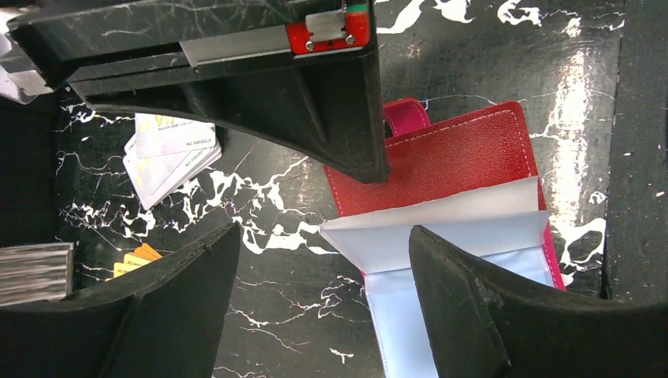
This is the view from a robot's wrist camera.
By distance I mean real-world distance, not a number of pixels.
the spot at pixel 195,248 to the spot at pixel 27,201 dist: 31.4 cm
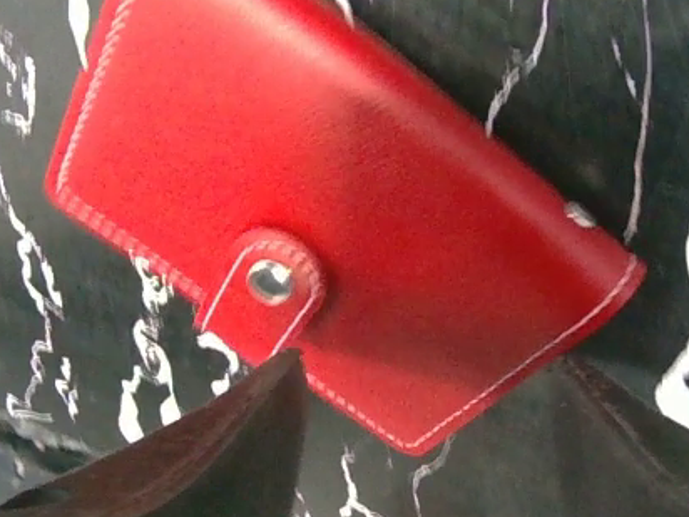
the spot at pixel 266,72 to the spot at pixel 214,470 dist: 7.0 cm
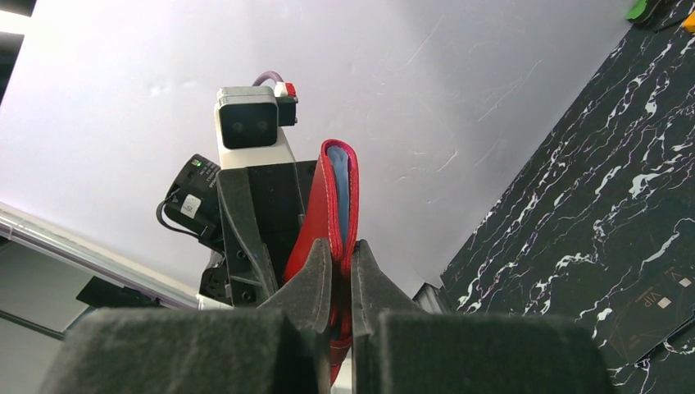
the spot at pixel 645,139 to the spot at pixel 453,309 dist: 43.4 cm
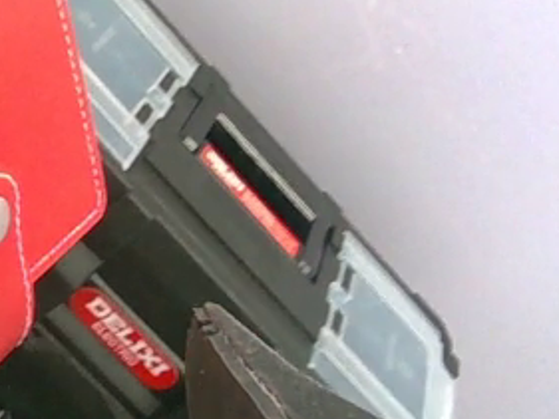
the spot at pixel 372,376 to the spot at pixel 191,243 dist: 15.1 cm
